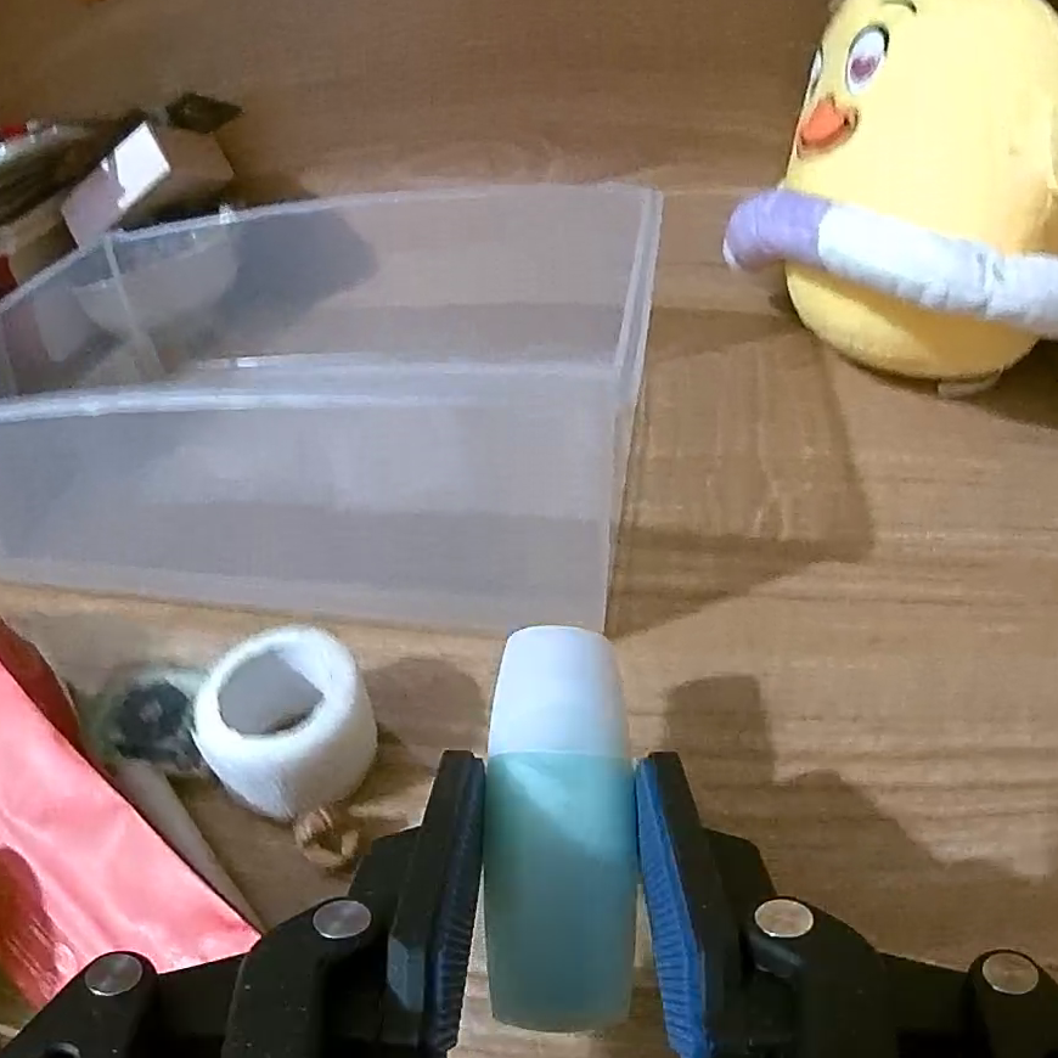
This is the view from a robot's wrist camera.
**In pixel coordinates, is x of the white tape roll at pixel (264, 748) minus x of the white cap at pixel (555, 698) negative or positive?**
Negative

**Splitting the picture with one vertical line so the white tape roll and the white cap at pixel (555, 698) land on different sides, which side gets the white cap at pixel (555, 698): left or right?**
Right

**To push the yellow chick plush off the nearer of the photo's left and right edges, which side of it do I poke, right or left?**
Left

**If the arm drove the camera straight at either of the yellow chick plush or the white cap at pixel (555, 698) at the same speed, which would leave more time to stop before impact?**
The yellow chick plush

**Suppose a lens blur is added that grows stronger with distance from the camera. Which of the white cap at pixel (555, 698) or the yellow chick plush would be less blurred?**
The white cap

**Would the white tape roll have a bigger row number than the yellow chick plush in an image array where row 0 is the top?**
Yes

